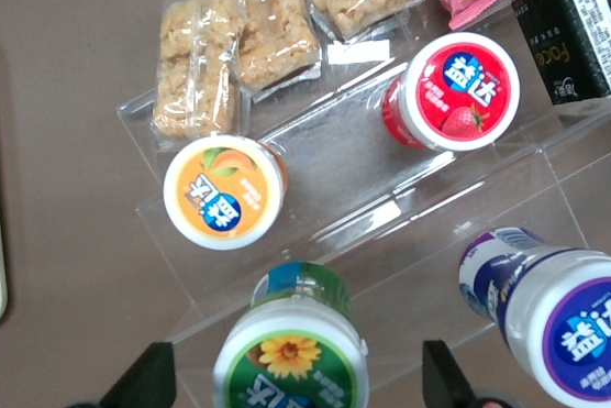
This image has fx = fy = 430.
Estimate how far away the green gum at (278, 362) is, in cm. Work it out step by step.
True size: about 5.1 cm
Endpoints: (215, 362), (366, 362)
Size in the image = 366 - 215 = 151 px
Depth = focal length * true size / size in the image = 430 * 5.1 / 151 = 14.5 cm
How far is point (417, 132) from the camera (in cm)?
20.3
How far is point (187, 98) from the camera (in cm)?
30.0
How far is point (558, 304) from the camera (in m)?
0.14
